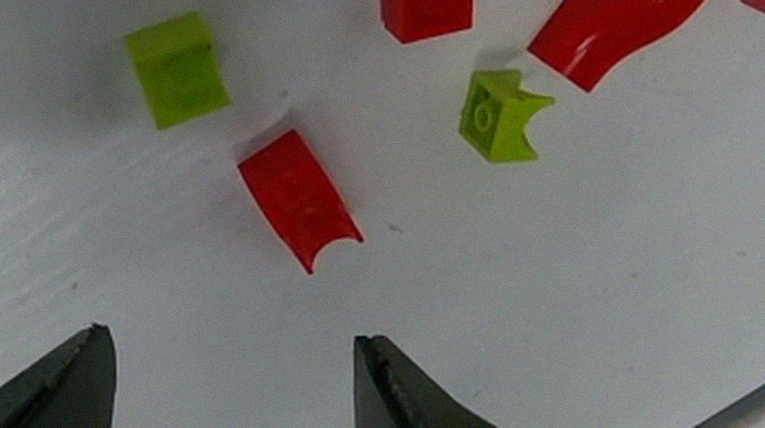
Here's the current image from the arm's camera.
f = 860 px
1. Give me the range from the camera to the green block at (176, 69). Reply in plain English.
From the lens, the green block at (176, 69) is about 167 millimeters away.
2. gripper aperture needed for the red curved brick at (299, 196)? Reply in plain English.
The estimated width of the red curved brick at (299, 196) is 17 millimeters.
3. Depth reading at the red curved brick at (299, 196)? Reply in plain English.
The range from the camera to the red curved brick at (299, 196) is 190 millimeters.
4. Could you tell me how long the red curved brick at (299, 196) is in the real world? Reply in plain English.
Measured end to end, the red curved brick at (299, 196) is approximately 28 millimeters.
